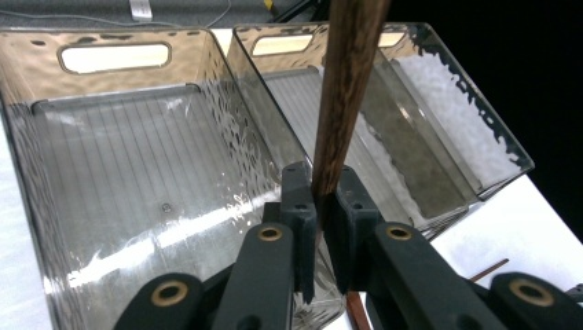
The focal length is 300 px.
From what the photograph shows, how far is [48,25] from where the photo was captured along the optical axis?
1.026 meters

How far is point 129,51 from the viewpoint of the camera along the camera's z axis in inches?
10.01

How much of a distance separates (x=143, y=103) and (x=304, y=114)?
0.181 metres

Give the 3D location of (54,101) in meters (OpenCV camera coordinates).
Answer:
(-0.208, -0.057, 0.260)

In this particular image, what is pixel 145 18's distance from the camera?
3.887 ft

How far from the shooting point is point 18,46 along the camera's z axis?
0.691 ft

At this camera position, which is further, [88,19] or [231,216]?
[88,19]

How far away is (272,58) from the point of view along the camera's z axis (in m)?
0.364

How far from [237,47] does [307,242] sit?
249 millimetres

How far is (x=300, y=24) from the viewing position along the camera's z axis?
0.331 m

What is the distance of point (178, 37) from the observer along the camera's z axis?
0.263 metres

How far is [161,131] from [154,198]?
6.9 cm

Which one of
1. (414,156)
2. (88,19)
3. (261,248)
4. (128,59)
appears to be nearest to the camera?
(261,248)

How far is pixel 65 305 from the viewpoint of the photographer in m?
0.169

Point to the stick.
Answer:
(343, 103)

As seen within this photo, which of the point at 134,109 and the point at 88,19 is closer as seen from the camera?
the point at 134,109

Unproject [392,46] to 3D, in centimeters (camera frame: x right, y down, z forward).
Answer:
(16.3, -19.3, 48.0)
